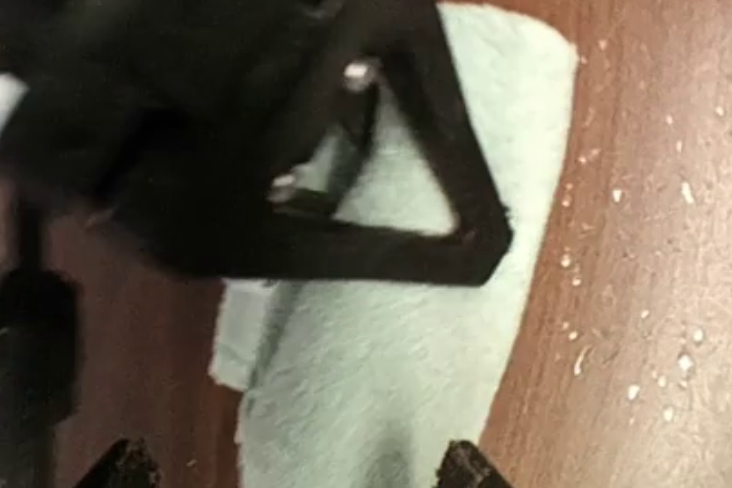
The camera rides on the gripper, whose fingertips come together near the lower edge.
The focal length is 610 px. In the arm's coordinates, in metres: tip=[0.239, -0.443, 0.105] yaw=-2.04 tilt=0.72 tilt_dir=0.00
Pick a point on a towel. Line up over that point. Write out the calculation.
Towel: at (361, 376)
Spot straight below the gripper: (350, 429)
Gap right in the image ≈ 0.002 m
Gap up in the image ≈ 0.012 m
Image right, in the arm's axes = (cos(yaw), sin(yaw)) = (cos(-2.04), sin(-2.04)) = (-0.452, -0.892)
Image up, in the arm's axes = (-sin(yaw), cos(yaw)) = (0.892, -0.452)
Move = gap right × image right + gap up × image up = 0.002 × (-0.452, -0.892) + 0.012 × (0.892, -0.452) = (0.010, -0.007) m
New position = tip + move = (0.239, -0.443) + (0.010, -0.007) = (0.249, -0.450) m
Distance to move = √(0.010² + (-0.007)²) = 0.012 m
Already lined up (within 0.02 m)? 0.012 < 0.02, so yes
